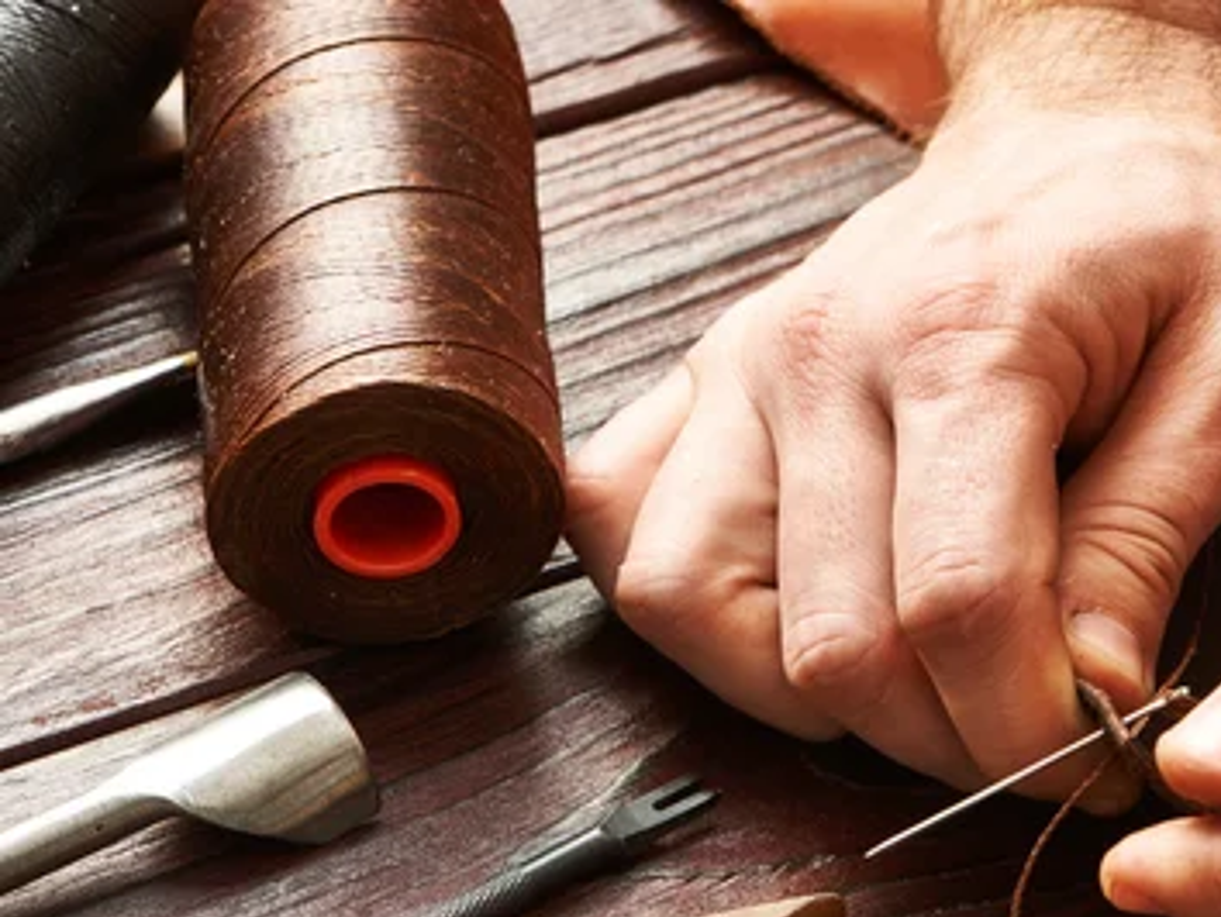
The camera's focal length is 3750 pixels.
From the image, the width of the red plastic spool core is estimated at 23 mm.
Physically, the sewing needle is about 55 mm in length.
